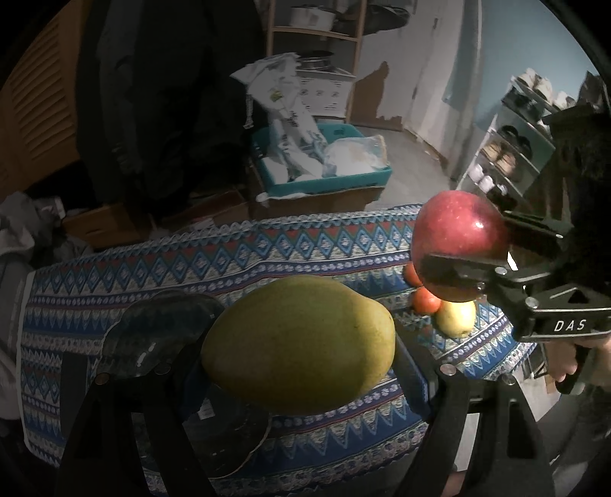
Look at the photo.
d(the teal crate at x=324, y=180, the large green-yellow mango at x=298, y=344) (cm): 50.3
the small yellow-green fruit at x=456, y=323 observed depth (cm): 29.4
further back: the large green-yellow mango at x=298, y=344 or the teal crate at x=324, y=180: teal crate
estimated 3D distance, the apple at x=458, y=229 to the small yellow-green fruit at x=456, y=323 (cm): 26.6
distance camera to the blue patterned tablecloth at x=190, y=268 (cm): 33.7
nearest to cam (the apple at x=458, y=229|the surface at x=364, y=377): surface at x=364, y=377
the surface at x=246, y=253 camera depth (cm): 35.4
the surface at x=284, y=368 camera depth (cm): 6.8
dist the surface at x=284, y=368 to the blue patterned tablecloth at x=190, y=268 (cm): 31.9
